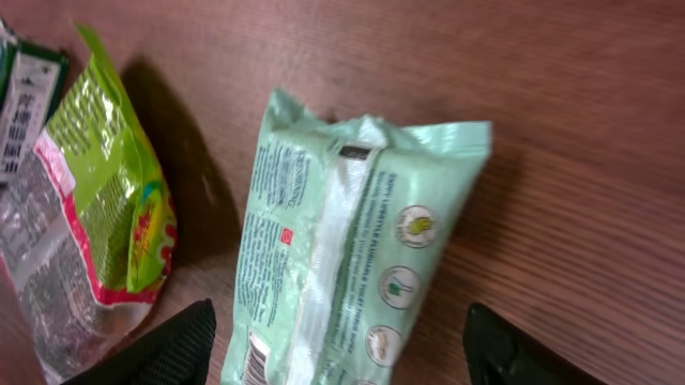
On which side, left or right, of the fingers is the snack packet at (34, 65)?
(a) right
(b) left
b

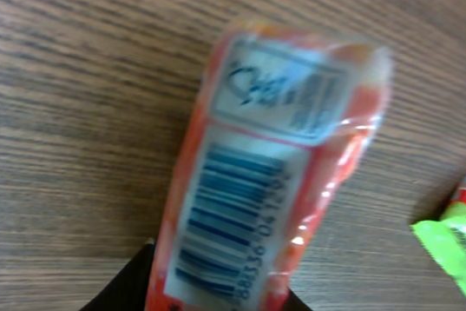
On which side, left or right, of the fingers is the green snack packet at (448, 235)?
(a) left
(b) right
b

